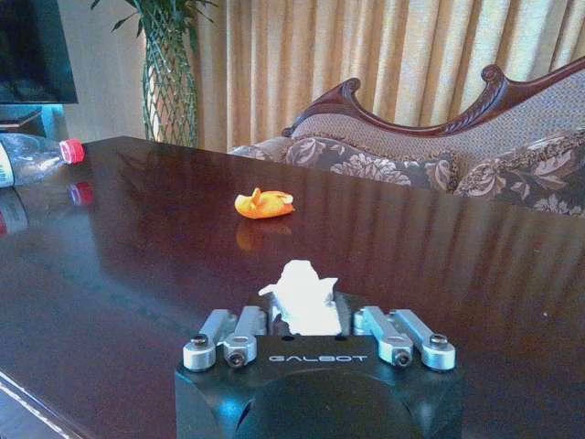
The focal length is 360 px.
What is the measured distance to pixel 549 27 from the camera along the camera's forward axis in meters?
1.609

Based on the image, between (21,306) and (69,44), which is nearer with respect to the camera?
(21,306)

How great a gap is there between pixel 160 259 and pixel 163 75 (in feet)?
6.186

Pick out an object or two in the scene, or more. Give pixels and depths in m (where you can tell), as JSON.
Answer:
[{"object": "bottle", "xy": [21, 161], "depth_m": 0.445}, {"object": "paper scrap", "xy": [301, 296]}]

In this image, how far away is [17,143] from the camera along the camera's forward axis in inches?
17.69

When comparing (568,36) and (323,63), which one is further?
(323,63)

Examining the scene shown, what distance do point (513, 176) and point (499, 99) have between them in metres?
0.395

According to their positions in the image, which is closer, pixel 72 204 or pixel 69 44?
pixel 72 204

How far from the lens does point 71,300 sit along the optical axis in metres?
0.255

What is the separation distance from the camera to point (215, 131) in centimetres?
267.8

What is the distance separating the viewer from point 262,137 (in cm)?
252.2

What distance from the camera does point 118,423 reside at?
0.171 metres

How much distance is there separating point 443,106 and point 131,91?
7.154 ft

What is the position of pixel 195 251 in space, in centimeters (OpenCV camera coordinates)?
(-8.4, 2.7, 32.4)

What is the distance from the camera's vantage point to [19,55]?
1895 mm

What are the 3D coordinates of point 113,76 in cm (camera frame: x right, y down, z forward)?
(-123.6, -102.8, 251.4)

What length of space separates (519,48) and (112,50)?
2468 mm

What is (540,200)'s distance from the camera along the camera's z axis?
1.147 meters
